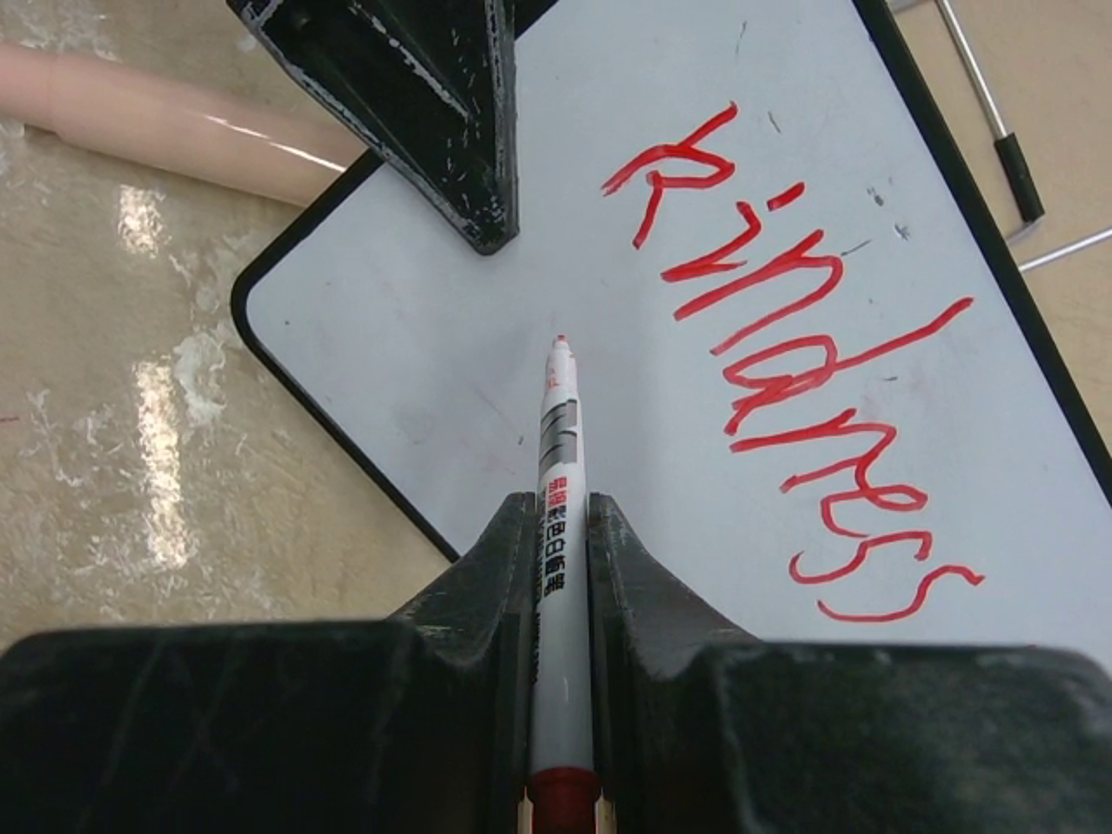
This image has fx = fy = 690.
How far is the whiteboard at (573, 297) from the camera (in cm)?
20.3
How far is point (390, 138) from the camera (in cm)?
18.1
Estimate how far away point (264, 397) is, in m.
0.268
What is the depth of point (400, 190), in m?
0.197
